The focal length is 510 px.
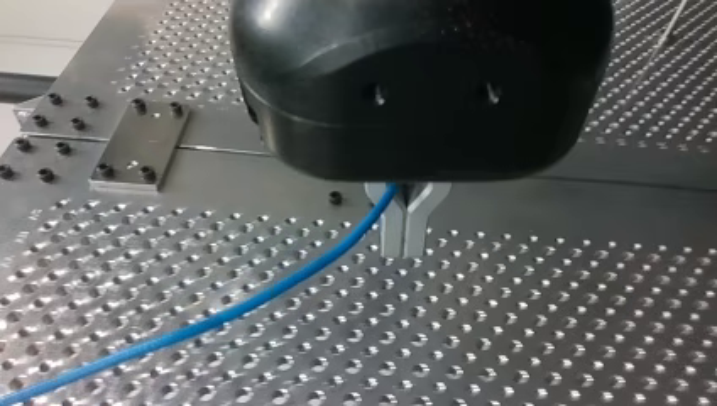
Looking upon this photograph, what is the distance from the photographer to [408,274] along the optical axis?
0.349 m

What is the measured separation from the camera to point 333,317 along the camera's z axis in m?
0.322

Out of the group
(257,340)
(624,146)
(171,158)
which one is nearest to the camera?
(257,340)

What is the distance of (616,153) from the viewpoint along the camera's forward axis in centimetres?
46.1

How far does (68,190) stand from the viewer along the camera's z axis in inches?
14.60

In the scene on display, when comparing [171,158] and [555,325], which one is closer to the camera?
[555,325]

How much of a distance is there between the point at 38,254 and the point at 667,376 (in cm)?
40.4

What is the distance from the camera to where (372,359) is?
30.6cm

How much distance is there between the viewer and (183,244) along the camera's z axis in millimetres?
350

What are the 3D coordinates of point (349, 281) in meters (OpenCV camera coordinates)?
(-0.010, 0.042, 0.341)

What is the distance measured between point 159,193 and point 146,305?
3.75 inches

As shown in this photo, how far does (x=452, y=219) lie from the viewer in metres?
0.389

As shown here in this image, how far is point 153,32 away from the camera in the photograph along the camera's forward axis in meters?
0.519

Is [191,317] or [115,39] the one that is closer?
[191,317]

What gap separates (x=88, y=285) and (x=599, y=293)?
335mm

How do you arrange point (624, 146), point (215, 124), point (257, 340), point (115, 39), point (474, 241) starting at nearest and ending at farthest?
point (257, 340), point (474, 241), point (215, 124), point (624, 146), point (115, 39)

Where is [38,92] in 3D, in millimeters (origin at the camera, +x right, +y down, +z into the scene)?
(-312, -121, 492)

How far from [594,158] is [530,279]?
162 mm

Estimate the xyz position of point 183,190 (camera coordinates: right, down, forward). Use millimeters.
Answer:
(-134, -21, 382)

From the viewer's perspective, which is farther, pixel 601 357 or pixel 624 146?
pixel 624 146

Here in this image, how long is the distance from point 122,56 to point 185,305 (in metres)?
0.291

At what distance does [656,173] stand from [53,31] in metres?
1.817

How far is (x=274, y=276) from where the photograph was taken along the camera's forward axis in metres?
0.338
